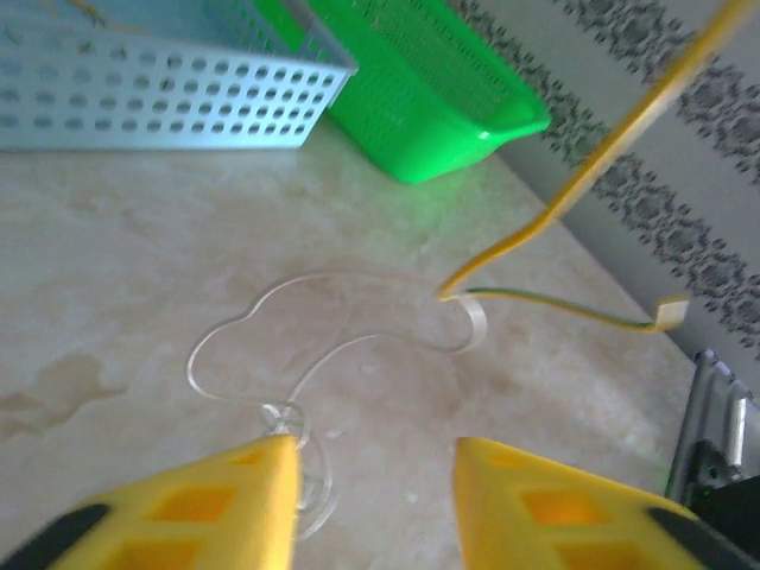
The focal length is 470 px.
* **in-hand camera vertical offset from the gripper axis to the green basket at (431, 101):** Up: 44 mm
* **forward distance from fingertips along the approach axis to the green basket:** 319 mm
* **the green basket L-R distance from jaws:** Right: 43 mm
